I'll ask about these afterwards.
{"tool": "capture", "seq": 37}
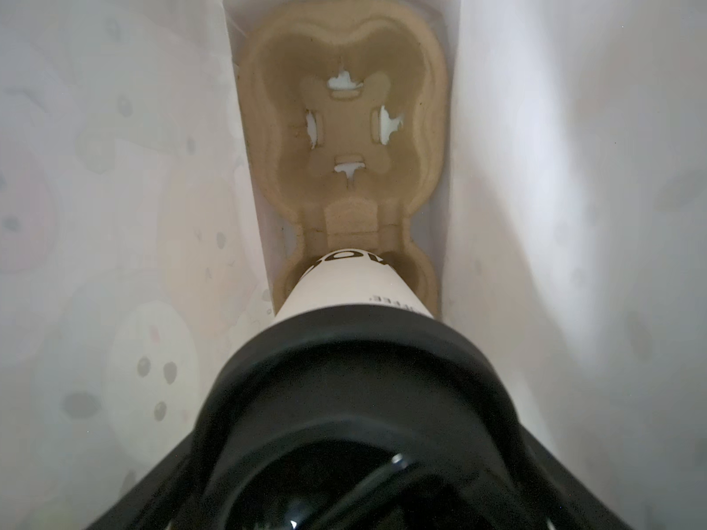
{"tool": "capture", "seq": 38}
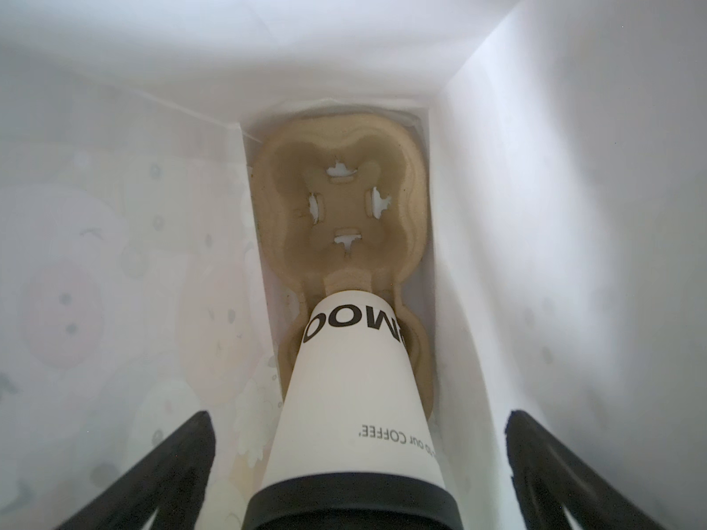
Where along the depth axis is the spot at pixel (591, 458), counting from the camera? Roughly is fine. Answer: About 90 millimetres.
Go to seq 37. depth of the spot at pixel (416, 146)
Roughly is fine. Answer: It's about 162 millimetres away.
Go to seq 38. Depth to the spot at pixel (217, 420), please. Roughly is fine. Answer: 135 millimetres or so.
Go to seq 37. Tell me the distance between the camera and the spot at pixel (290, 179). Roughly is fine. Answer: Somewhere near 175 millimetres.
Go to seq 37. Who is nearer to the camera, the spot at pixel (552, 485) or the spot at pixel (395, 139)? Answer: The nearer one is the spot at pixel (552, 485).
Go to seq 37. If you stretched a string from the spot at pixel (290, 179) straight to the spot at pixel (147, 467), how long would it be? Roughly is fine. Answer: About 135 millimetres, straight-line.
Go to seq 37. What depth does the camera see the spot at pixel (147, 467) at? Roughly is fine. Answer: Its depth is about 93 millimetres.
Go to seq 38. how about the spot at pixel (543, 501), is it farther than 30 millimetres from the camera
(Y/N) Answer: Y
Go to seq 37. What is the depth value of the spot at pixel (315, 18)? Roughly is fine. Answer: I'd say 139 millimetres.
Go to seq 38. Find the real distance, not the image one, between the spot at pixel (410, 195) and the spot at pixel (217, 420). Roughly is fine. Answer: Close to 138 millimetres.
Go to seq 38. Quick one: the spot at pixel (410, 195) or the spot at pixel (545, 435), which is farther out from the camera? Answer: The spot at pixel (410, 195) lies farther out.
